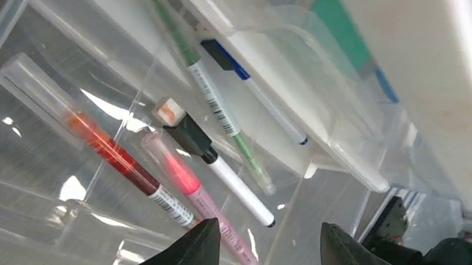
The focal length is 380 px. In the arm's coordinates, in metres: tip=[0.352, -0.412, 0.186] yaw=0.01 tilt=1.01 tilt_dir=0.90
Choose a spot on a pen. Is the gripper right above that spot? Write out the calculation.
Pen: pixel (179, 124)
Going straight down, the gripper lands at: (166, 198)
Gap right in the image ≈ 0.008 m
Gap up in the image ≈ 0.039 m
Image right, in the arm's axes = (cos(yaw), sin(yaw)) = (cos(0.01), sin(0.01)) = (1.000, 0.010)
Image up, in the arm's axes = (-sin(yaw), cos(yaw)) = (-0.010, 1.000)
Move = gap right × image right + gap up × image up = 0.008 × (1.000, 0.010) + 0.039 × (-0.010, 1.000) = (0.008, 0.039) m
Target = tip + move = (0.352, -0.412) + (0.008, 0.039) = (0.360, -0.373) m
Length of the move = √(0.008² + 0.039²) = 0.040 m
Lined up (within 0.02 m)? 0.040 ≥ 0.02, so no
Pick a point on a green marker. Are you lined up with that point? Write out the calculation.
Green marker: pixel (193, 61)
Going straight down, the gripper lands at: (166, 198)
Gap right in the image ≈ 0.020 m
Gap up in the image ≈ 0.073 m
Image right, in the arm's axes = (cos(yaw), sin(yaw)) = (cos(0.01), sin(0.01)) = (1.000, 0.010)
Image up, in the arm's axes = (-sin(yaw), cos(yaw)) = (-0.010, 1.000)
Move = gap right × image right + gap up × image up = 0.020 × (1.000, 0.010) + 0.073 × (-0.010, 1.000) = (0.019, 0.073) m
Target = tip + move = (0.352, -0.412) + (0.019, 0.073) = (0.371, -0.339) m
Length of the move = √(0.019² + 0.073²) = 0.075 m
Lined up (within 0.02 m)? 0.075 ≥ 0.02, so no
